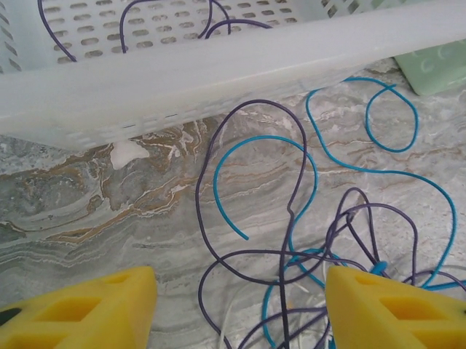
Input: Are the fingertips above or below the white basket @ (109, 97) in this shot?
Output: below
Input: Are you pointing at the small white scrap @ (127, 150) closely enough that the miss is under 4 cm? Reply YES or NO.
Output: NO
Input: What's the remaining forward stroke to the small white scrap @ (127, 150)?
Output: about 3.5 in
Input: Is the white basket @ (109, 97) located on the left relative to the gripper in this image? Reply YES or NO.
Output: YES
